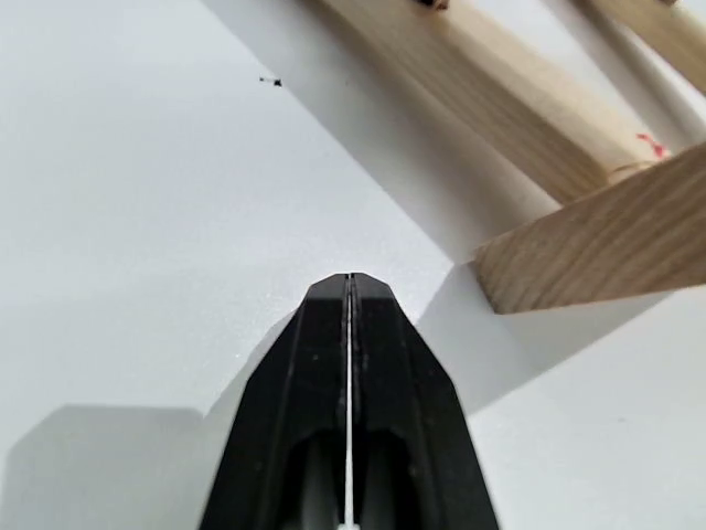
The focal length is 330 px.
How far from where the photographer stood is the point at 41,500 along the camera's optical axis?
0.07m

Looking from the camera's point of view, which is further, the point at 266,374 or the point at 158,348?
the point at 158,348

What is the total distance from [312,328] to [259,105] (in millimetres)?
102

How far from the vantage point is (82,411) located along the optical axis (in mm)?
84

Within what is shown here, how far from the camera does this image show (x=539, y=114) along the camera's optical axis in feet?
0.34

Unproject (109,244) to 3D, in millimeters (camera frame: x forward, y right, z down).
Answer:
(100, -72, -9)

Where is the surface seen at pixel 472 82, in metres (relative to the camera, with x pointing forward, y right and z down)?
(0.112, 0.041, -0.065)

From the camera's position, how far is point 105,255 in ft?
0.32

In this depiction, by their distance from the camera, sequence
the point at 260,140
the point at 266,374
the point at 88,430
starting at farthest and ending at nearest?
the point at 260,140 → the point at 88,430 → the point at 266,374

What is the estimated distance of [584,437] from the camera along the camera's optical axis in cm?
10.8

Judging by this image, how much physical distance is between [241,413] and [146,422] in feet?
0.15

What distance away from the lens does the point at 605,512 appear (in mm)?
100

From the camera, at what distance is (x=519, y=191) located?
143 millimetres

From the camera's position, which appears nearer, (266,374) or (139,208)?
(266,374)

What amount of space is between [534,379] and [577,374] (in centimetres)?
1.8

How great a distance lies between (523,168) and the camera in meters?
0.12

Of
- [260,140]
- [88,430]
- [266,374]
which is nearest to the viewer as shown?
[266,374]

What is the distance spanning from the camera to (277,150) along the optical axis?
12.4 centimetres

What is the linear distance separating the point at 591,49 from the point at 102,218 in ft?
0.92

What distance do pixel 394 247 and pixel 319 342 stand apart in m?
0.06

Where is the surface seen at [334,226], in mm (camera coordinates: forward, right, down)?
(118, -6, -18)

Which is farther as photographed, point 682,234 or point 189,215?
point 189,215

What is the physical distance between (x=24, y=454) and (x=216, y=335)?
0.164 ft
